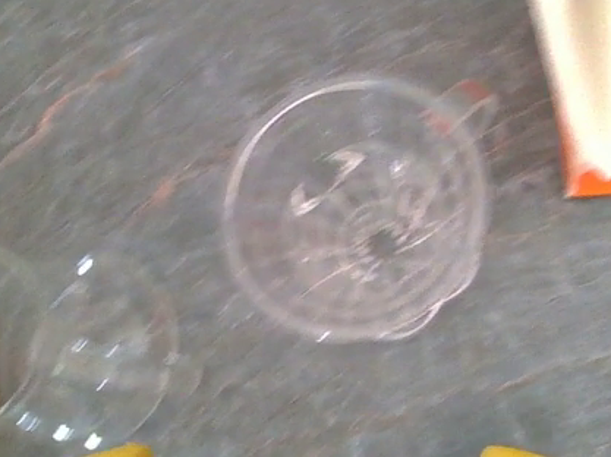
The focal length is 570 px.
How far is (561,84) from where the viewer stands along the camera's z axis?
0.714 ft

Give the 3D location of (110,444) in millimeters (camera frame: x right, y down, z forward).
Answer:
(-110, 123, 319)

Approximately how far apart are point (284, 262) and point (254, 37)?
0.156 meters

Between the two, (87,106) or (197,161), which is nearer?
(197,161)

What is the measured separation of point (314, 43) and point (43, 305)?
9.11 inches

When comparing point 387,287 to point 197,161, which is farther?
point 197,161

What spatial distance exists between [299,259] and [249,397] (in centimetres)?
7.8

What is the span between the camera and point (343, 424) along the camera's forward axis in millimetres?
282

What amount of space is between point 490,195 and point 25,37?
1.135 ft

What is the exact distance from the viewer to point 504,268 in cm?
27.6

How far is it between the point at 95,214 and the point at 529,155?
10.11 inches

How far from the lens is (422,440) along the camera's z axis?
0.878 feet

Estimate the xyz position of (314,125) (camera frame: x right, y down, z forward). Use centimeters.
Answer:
(0.4, -4.4, 24.9)

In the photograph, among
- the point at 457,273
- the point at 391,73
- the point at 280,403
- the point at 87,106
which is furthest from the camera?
the point at 87,106

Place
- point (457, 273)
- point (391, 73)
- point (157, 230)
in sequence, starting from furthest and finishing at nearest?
1. point (157, 230)
2. point (391, 73)
3. point (457, 273)

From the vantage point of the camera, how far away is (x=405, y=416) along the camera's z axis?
0.273 m

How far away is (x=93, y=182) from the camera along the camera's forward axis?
14.54 inches

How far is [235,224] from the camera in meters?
0.245

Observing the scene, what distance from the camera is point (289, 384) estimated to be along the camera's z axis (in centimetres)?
29.6

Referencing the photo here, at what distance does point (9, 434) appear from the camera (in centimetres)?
34.2

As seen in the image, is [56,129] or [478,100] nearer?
[478,100]

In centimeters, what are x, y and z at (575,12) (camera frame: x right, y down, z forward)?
(9.6, -7.7, 20.4)

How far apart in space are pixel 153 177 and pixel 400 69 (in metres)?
0.161
